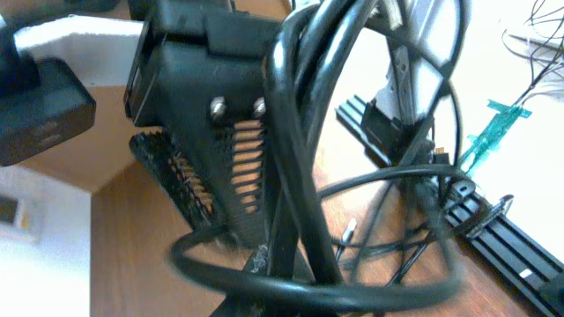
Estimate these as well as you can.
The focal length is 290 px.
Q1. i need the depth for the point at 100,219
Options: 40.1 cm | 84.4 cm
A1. 84.4 cm

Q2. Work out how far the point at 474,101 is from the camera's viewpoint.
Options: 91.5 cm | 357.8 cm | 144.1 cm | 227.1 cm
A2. 144.1 cm

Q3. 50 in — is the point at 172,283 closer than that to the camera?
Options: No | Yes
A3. Yes

